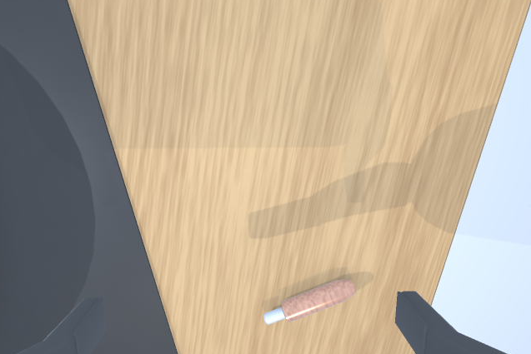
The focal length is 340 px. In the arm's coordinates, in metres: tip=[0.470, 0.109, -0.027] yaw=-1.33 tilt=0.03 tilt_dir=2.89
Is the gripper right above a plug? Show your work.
Plug: at (312, 301)
Going straight down, the gripper lands at: (251, 251)
Offset right in the picture ≈ 0.028 m
Offset up in the picture ≈ -0.022 m
Picture right, in the arm's axes = (cos(yaw), sin(yaw)) = (cos(-1.33), sin(-1.33)) = (0.238, -0.971)
Picture up, in the arm's axes = (-sin(yaw), cos(yaw)) = (0.971, 0.238)
Move = offset right × picture right + offset up × picture up = 0.028 × (0.238, -0.971) + (-0.022) × (0.971, 0.238) = (-0.015, -0.032) m
New position = tip + move = (0.470, 0.109) + (-0.015, -0.032) = (0.455, 0.077) m
Length of the move = √((-0.015)² + (-0.032)²) = 0.035 m
Lined up (within 0.02 m)? 0.035 ≥ 0.02, so no
